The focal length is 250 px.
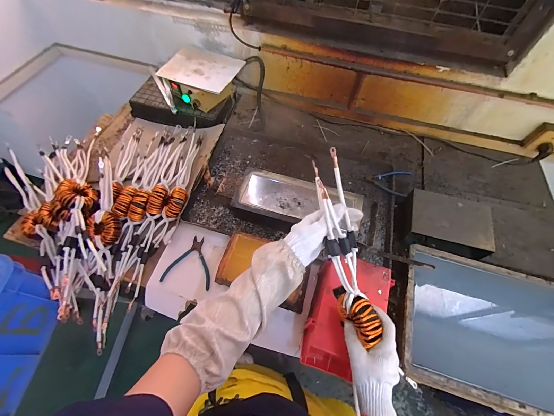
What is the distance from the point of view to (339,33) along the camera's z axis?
0.767 metres

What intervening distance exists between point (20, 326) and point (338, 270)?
76.1 centimetres

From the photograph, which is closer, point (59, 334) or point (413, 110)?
point (413, 110)

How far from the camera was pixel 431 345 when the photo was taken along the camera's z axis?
0.549 metres

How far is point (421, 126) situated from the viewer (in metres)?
0.937

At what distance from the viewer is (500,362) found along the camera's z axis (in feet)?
1.751

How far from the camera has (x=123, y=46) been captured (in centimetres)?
115.4

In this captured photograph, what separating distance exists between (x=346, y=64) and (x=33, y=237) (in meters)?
1.076

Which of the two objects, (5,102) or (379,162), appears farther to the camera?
(5,102)

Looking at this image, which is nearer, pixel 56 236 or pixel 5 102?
pixel 56 236

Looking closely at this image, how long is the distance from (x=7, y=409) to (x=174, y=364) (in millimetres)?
578

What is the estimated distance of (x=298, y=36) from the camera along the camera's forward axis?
80.6 cm

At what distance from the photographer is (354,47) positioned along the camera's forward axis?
784 mm

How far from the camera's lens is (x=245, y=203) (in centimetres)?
67.0

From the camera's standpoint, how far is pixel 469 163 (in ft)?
2.926

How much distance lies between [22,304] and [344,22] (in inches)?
43.88

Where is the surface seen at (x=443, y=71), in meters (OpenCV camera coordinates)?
(0.510, -0.418, 0.765)

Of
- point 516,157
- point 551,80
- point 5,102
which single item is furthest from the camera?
point 5,102

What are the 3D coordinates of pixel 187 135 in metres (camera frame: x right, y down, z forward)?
(-0.297, -0.237, 0.822)

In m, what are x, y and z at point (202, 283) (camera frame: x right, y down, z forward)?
(-0.192, 0.196, 0.644)

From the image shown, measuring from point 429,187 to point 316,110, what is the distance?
495 mm

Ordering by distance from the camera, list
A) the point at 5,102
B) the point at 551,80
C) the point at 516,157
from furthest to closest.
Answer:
the point at 5,102 → the point at 516,157 → the point at 551,80

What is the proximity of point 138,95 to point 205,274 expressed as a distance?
0.721 metres
